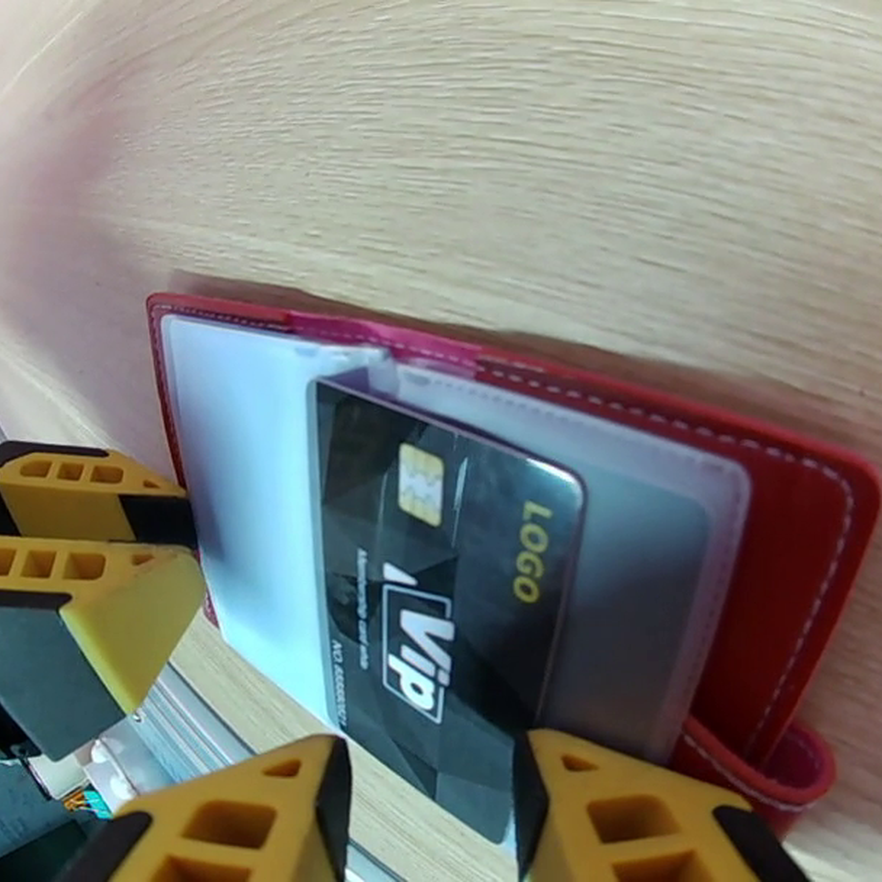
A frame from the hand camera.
Tell me the x, y and z of the black credit card as seen from the camera, in mm, with x right, y down, z forward.
(3, 11, 92)

